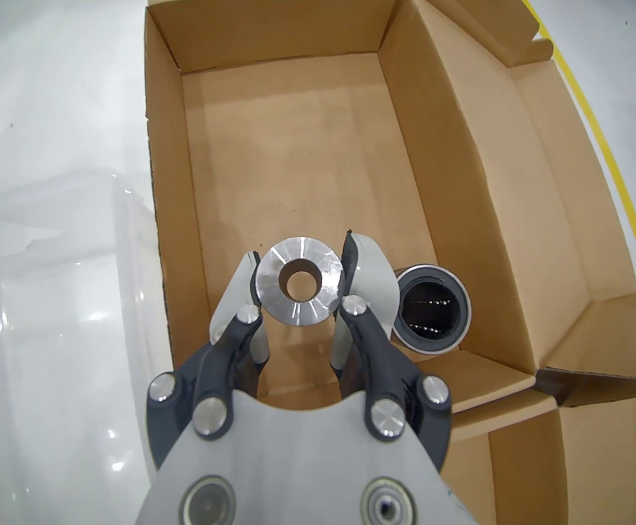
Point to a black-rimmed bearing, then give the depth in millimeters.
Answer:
(432, 309), 146 millimeters

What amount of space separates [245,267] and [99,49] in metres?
0.320

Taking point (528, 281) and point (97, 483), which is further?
point (97, 483)

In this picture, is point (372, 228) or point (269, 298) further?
point (372, 228)

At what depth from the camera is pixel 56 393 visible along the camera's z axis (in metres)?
0.181

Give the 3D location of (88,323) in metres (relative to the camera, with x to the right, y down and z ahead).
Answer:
(-0.182, 0.057, 0.191)

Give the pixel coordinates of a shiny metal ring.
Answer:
(274, 278)

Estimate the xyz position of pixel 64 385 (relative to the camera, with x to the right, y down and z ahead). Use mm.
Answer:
(-200, 108, 182)

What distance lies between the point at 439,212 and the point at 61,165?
0.346m

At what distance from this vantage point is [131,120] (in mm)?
220

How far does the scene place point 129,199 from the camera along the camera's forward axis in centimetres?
20.8

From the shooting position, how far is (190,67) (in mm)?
220

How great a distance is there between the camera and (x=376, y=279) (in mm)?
100

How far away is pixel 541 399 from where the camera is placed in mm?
134

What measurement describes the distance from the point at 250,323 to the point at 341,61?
0.276 metres

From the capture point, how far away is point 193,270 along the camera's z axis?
0.570 ft

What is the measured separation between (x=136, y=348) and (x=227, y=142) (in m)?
0.193

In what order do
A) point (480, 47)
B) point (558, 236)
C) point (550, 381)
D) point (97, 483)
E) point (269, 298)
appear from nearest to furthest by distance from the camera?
point (269, 298)
point (550, 381)
point (97, 483)
point (558, 236)
point (480, 47)

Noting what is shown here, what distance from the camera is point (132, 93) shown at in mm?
224
